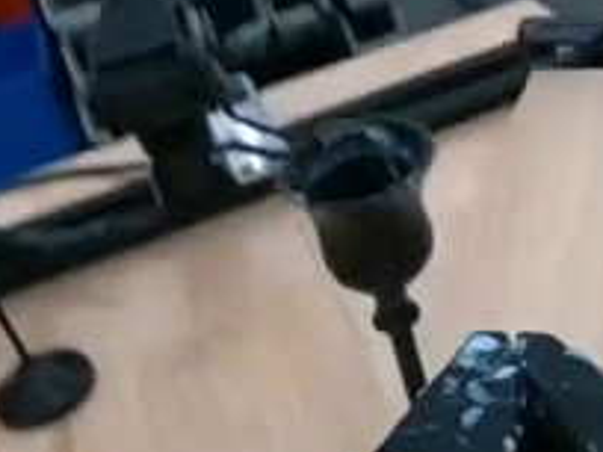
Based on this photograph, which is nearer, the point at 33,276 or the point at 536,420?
the point at 536,420

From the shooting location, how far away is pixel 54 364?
26.72 inches

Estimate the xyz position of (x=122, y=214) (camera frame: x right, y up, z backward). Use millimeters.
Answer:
(-142, 10, -800)

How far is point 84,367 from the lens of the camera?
673 millimetres

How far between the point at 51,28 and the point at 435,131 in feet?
6.212

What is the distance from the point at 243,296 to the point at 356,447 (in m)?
0.179

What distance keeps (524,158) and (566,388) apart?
414 millimetres

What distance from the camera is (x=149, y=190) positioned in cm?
82.6

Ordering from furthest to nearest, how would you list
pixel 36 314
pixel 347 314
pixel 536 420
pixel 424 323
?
pixel 36 314 > pixel 347 314 > pixel 424 323 > pixel 536 420

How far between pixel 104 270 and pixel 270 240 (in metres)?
0.136

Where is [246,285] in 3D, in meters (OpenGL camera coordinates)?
(-0.038, -0.043, -0.709)

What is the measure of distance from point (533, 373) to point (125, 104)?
668mm

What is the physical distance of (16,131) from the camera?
2480 millimetres

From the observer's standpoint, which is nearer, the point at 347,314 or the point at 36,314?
the point at 347,314

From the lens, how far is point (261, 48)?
2591 millimetres

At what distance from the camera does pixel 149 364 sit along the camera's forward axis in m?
0.667

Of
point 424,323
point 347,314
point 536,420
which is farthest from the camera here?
point 347,314

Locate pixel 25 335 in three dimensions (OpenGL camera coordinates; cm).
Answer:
(-20.1, -8.1, -73.5)

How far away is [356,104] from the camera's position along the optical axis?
0.854 meters

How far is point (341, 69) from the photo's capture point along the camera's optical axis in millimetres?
954

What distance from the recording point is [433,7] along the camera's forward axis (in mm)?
2988

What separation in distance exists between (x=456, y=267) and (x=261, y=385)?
0.227 m
